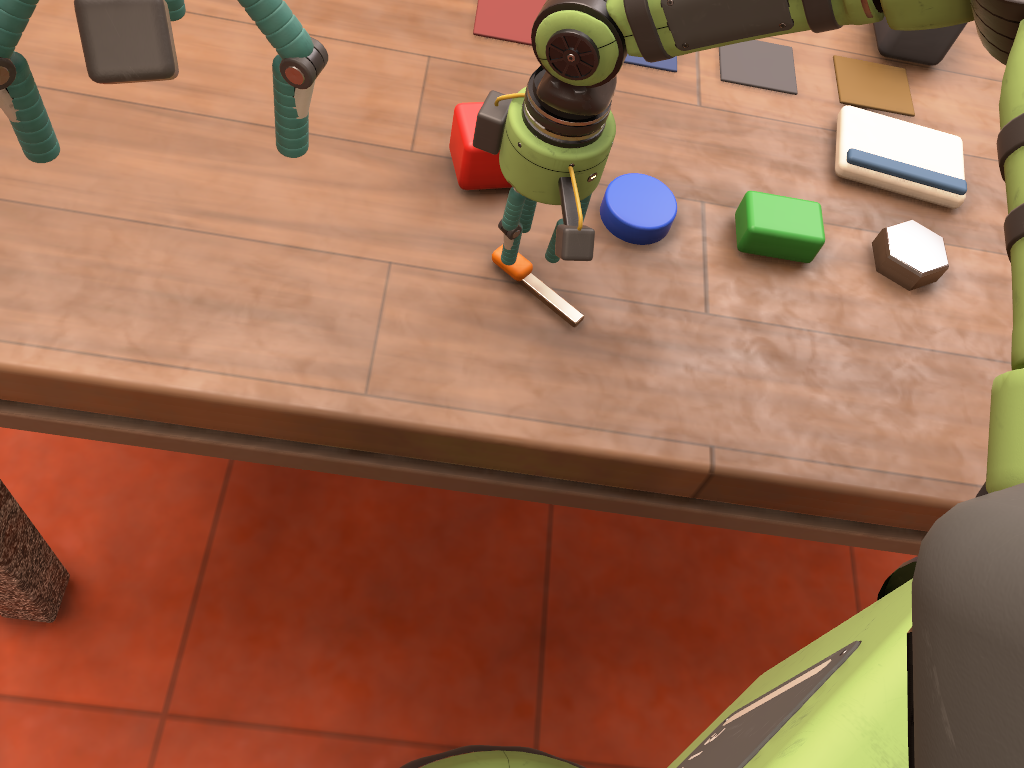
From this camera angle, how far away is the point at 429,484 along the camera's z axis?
32.61 inches

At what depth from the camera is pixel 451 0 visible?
1.04m

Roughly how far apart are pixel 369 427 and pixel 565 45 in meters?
0.34

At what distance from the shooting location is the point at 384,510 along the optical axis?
1.58 meters

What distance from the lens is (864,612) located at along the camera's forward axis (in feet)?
1.28

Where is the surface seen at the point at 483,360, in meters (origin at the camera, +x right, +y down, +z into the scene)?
(-0.025, -0.020, 0.807)

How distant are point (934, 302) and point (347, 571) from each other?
3.216 feet

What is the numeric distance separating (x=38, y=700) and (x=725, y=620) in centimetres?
106.7

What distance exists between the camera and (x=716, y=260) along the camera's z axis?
2.980 ft

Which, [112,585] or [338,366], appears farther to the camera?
[112,585]

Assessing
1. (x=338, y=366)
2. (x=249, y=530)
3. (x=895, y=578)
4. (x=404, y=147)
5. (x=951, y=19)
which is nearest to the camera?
(x=895, y=578)

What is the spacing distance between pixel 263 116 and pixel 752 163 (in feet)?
1.65

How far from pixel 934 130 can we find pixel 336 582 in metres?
1.07

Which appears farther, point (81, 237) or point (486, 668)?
point (486, 668)

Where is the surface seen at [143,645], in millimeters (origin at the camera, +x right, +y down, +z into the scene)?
(-554, 393, 1405)

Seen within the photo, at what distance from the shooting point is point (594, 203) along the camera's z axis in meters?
0.92

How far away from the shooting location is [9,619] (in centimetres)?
139.4

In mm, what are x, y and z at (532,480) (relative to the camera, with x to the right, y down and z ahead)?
(18, 85, 823)

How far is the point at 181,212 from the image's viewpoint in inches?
32.93

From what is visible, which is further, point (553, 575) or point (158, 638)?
point (553, 575)

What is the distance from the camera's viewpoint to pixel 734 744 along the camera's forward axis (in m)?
0.34

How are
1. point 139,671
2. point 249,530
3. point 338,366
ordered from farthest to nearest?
point 249,530 → point 139,671 → point 338,366

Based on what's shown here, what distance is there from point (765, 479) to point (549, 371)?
20.6 cm
